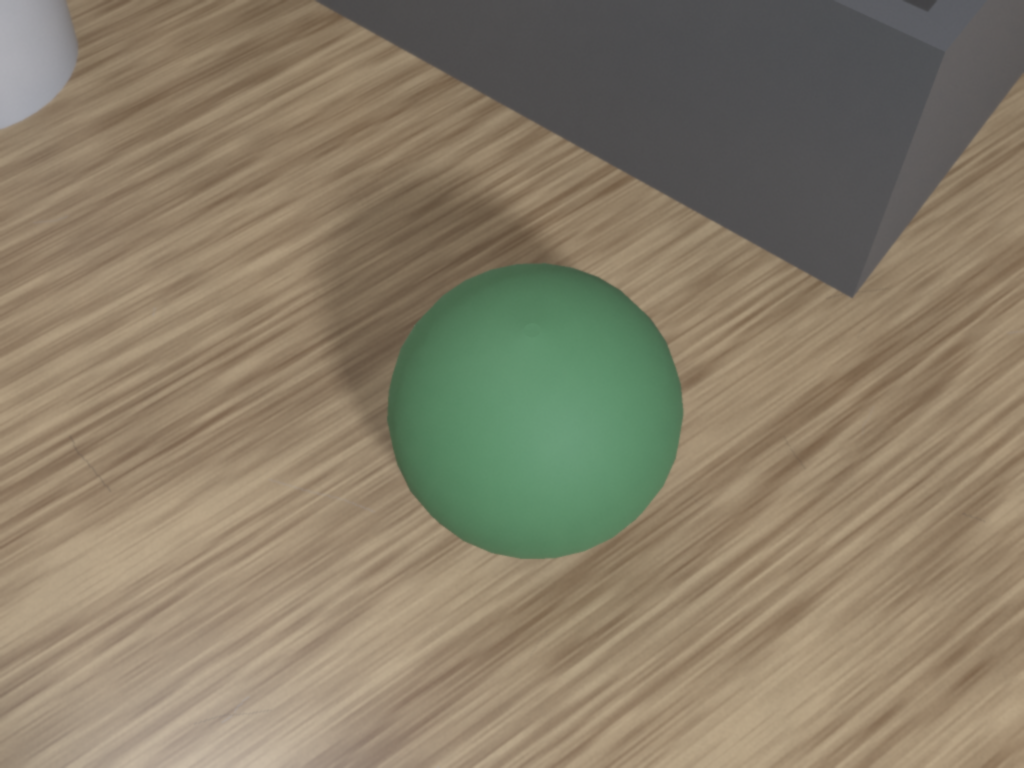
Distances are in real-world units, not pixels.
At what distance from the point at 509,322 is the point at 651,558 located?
0.066 metres

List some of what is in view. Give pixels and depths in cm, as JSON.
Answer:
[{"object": "ball", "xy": [535, 411], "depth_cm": 20.0}]

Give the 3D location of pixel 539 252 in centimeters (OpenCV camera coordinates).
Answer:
(0.7, -3.2, 28.3)

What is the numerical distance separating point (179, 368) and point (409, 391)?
0.268ft

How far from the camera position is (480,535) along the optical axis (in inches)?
8.43

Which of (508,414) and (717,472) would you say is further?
(717,472)

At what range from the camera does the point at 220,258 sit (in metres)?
0.285

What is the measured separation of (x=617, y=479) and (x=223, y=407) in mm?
102

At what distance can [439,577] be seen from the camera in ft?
0.793

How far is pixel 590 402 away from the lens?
201 millimetres

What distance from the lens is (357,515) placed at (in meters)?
0.249

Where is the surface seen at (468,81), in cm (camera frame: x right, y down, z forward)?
(-1.1, -7.9, 31.0)

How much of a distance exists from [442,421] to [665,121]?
0.343 ft

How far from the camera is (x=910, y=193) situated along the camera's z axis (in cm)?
26.1

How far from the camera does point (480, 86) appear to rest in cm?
30.8

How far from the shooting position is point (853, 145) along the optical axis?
0.238 meters

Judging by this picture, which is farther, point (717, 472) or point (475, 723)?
point (717, 472)

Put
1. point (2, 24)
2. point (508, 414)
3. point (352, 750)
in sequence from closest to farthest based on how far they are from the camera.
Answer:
point (508, 414)
point (352, 750)
point (2, 24)
